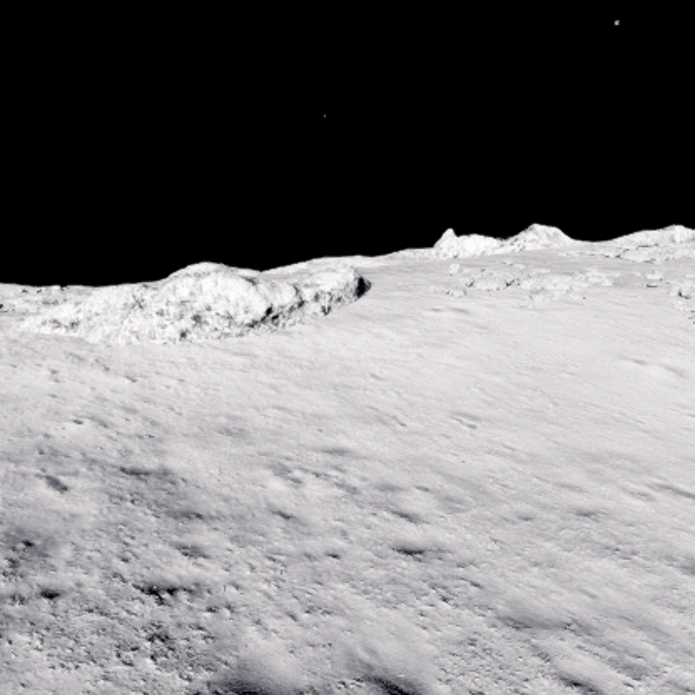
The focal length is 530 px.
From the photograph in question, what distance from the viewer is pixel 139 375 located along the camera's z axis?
17.9 meters

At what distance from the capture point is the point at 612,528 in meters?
10.1

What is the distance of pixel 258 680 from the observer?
5733mm

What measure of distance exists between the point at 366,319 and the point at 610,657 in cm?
1835

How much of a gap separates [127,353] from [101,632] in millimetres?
15561

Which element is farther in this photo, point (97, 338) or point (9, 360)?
point (97, 338)

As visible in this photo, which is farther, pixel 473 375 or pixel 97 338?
pixel 97 338

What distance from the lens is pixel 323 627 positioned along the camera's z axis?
22.1ft

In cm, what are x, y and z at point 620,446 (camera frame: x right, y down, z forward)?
(715, 266, 1389)

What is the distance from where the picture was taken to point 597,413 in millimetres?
15716

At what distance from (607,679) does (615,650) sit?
0.67m

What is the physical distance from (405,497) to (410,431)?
3.45 meters

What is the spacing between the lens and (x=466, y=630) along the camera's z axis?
7.00 m

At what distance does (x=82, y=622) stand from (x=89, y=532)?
231 cm

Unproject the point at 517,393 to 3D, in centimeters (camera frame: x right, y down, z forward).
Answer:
(535, 153, 1690)

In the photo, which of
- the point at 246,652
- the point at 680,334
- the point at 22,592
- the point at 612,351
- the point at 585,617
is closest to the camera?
the point at 246,652

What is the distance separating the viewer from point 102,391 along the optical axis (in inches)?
634

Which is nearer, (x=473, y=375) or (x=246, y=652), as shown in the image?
(x=246, y=652)

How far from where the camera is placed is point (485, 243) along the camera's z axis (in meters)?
41.7

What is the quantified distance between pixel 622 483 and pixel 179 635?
10.2 meters

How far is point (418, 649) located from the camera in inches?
258

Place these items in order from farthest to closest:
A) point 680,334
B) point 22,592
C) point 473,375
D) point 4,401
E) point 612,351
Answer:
point 680,334
point 612,351
point 473,375
point 4,401
point 22,592

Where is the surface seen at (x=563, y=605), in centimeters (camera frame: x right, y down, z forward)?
(331, 396, 782)
